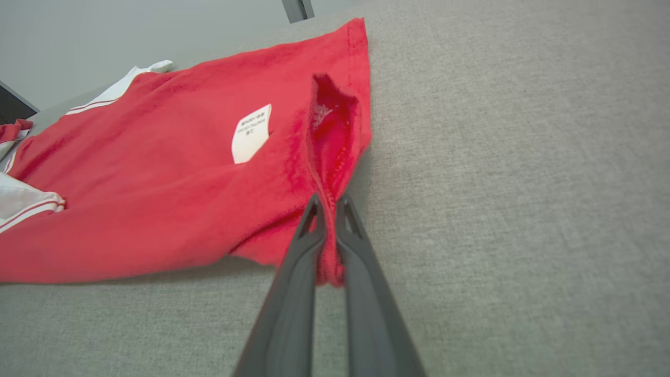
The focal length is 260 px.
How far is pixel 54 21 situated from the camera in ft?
1.991

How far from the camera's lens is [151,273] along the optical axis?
0.509 feet

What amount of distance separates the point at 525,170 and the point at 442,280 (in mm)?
76

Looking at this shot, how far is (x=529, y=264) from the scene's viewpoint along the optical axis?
0.356 ft

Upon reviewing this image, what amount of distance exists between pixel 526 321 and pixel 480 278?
0.073 feet

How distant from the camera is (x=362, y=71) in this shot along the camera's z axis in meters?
0.204

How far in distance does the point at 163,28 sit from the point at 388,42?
67.6 centimetres

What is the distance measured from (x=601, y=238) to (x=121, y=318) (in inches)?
9.89

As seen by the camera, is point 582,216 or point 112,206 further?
point 112,206

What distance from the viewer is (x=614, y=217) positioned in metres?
0.110

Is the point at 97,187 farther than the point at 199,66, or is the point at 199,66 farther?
the point at 199,66

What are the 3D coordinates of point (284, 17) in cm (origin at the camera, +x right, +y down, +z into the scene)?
(-11.6, -40.6, 60.2)

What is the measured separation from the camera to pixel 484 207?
127mm

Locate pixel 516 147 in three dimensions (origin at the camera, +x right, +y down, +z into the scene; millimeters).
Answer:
(103, -22, 141)

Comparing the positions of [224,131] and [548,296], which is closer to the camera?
[548,296]

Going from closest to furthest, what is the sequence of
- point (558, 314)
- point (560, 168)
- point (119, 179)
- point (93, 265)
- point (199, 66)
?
1. point (558, 314)
2. point (560, 168)
3. point (93, 265)
4. point (119, 179)
5. point (199, 66)

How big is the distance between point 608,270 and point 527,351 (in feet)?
0.162

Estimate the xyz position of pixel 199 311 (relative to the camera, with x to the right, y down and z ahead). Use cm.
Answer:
(-7.2, 6.7, 13.4)

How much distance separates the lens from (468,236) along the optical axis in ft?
0.399

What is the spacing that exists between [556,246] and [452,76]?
5.23 inches

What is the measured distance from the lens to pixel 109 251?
0.157 metres

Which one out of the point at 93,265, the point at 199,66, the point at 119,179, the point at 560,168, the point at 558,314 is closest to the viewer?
the point at 558,314

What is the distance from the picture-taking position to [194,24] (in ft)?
2.032
